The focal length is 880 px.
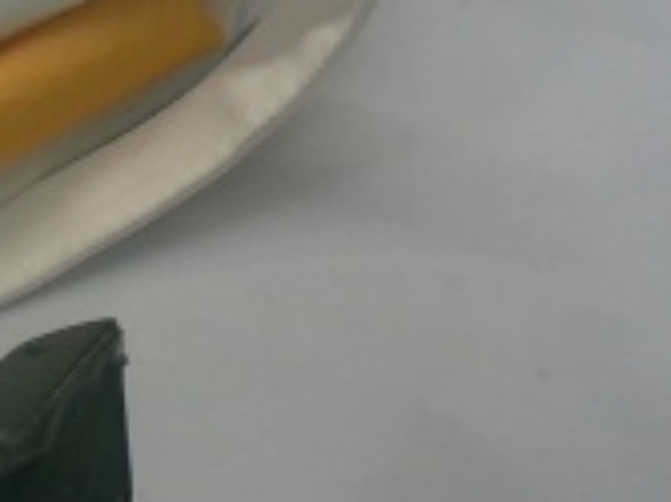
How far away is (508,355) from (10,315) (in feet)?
0.31

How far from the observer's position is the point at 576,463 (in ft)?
0.49

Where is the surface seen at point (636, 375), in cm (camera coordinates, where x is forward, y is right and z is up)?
(15.9, 5.6, -2.3)

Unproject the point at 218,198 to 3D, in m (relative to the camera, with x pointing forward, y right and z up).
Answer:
(0.181, -0.024, 0.010)

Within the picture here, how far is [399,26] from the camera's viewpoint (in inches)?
8.34

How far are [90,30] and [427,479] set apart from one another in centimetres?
9.9

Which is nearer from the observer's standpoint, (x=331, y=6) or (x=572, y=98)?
(x=331, y=6)

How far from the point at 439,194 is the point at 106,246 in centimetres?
6.8

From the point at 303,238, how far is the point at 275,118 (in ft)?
0.08

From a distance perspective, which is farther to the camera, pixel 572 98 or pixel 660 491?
pixel 572 98

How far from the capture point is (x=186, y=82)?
0.598 feet

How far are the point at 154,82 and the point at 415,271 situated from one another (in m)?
0.06

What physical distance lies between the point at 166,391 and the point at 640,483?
8.5 centimetres

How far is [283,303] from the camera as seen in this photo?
0.17 meters

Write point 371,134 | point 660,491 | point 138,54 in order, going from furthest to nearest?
1. point 371,134
2. point 138,54
3. point 660,491

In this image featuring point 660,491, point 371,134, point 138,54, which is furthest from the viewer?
point 371,134

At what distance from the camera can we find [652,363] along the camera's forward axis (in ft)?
0.53

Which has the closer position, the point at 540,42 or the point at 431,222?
the point at 431,222

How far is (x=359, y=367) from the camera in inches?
6.28

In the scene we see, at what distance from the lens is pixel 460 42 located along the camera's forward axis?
0.686ft

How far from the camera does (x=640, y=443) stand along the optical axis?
152 millimetres

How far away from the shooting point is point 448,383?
0.16m

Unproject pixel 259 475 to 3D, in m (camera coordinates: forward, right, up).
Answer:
(0.148, -0.013, -0.039)
